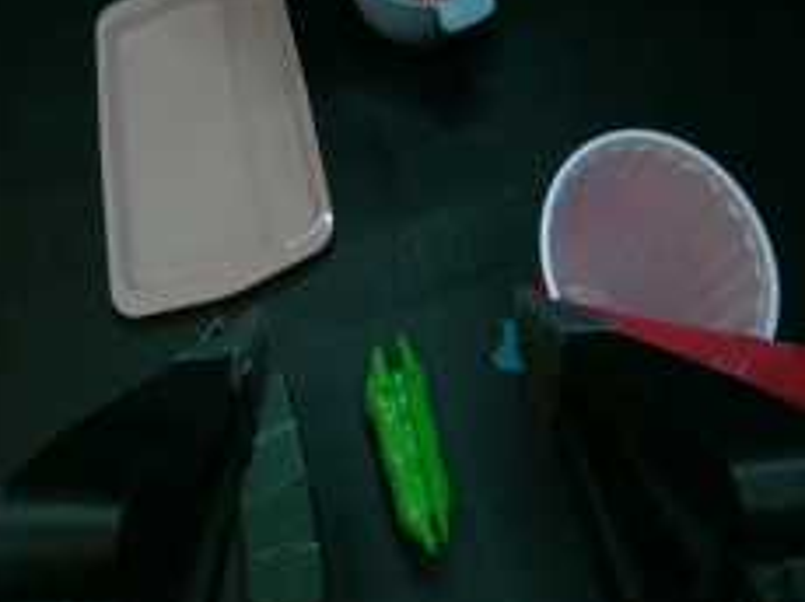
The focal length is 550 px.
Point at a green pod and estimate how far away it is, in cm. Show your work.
Position in the image: (407, 446)
Edges: (379, 454), (440, 440)
Size in pixels = √((440 − 379)² + (454 − 440)²) = 63 px
Actual size ≈ 3.4 cm
Distance from the camera = focal length × actual size ÷ size in pixels = 550 × 3.4 ÷ 63 = 29.7 cm
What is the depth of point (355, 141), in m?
0.405
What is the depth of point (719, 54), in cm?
42.9
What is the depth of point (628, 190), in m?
0.277
